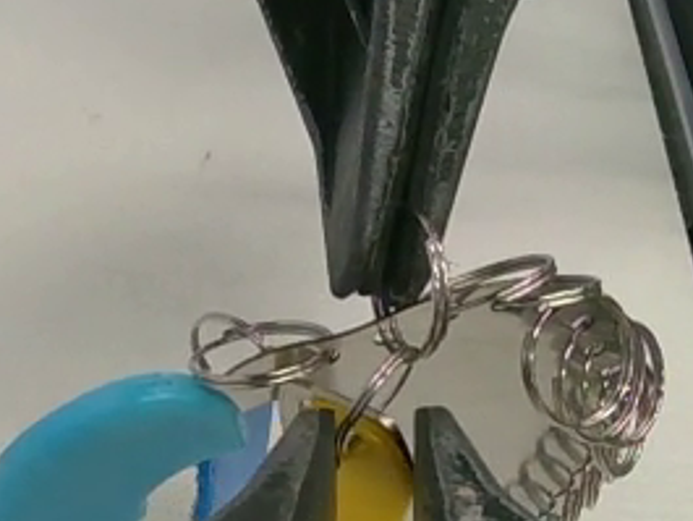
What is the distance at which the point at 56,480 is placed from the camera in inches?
5.92

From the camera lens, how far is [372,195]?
0.465ft

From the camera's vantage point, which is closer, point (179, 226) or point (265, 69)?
point (179, 226)

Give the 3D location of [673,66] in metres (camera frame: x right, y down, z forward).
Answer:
(0.163, -0.096, 0.503)

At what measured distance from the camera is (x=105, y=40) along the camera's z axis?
0.464 m

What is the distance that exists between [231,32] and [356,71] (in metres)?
0.336

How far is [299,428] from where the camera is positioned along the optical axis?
0.431 feet

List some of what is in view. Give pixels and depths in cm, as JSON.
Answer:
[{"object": "yellow-tagged key", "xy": [372, 501], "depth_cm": 14.5}]

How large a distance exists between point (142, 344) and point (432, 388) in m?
0.224

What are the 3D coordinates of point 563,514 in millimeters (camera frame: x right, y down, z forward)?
(37, 43, 171)

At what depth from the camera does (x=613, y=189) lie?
44.5 cm

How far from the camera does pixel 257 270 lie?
389 mm

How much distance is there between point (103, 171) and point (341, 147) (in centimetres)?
27.5

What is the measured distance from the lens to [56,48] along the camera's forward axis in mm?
456

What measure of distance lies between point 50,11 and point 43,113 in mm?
68

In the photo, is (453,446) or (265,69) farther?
(265,69)

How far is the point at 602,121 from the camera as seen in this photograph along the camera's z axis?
47.3 centimetres

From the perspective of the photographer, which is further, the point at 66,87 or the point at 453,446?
the point at 66,87
